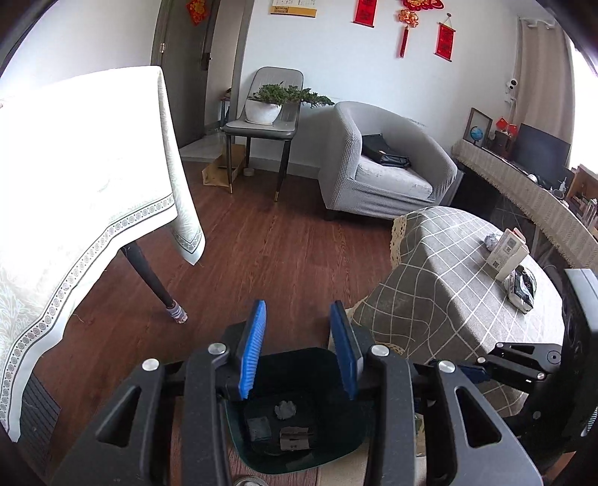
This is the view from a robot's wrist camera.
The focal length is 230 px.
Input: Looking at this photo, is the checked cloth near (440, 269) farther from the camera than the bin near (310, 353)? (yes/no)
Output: No.
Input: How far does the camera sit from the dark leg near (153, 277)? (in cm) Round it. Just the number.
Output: 52
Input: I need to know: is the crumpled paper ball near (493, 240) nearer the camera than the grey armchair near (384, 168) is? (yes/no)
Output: Yes.
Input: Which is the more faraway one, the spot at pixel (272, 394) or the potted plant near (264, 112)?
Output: potted plant near (264, 112)
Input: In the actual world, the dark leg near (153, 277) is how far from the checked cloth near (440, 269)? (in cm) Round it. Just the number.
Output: 62
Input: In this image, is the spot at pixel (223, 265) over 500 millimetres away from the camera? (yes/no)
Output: Yes.
